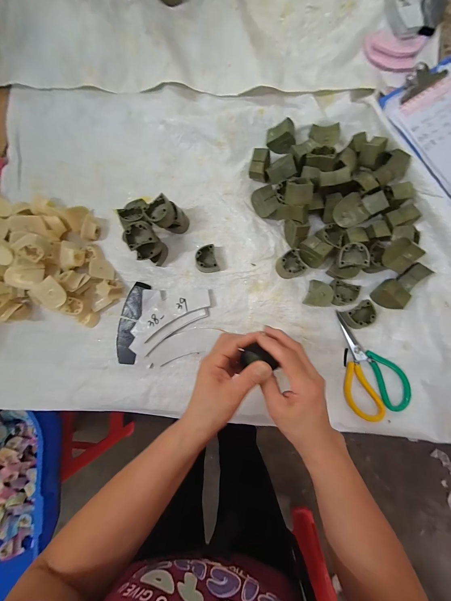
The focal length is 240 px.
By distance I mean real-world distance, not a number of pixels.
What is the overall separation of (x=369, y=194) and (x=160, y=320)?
0.430m

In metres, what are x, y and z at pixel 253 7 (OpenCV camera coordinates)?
(0.053, -0.565, 0.456)

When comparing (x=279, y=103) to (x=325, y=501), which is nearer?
(x=325, y=501)

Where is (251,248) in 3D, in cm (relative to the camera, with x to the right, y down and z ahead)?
(4.9, -9.9, 44.9)

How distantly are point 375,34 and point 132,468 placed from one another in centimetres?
80.8

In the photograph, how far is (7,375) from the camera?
468 millimetres

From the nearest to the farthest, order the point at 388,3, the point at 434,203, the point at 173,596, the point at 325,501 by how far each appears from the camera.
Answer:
the point at 173,596 < the point at 325,501 < the point at 434,203 < the point at 388,3

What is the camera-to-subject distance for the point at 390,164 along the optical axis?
0.392 m

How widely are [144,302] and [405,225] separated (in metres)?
0.478

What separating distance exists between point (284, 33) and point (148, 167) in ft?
1.186

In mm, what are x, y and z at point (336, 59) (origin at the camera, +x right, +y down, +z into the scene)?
(208, -455, 446)

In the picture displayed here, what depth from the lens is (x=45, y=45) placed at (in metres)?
0.508

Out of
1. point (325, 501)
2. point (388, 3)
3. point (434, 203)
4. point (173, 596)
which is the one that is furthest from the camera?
point (388, 3)

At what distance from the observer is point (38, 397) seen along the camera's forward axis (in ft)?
1.512

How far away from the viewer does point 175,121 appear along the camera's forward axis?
1.479 ft

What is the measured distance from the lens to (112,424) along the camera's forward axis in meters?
0.925

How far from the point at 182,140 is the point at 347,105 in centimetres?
30.7

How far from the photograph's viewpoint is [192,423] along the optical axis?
26.1 centimetres

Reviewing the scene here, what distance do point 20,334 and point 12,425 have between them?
33.2cm

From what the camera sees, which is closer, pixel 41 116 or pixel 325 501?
pixel 325 501

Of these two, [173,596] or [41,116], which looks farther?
[41,116]

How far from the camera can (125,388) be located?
0.457m

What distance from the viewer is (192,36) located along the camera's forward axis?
461mm
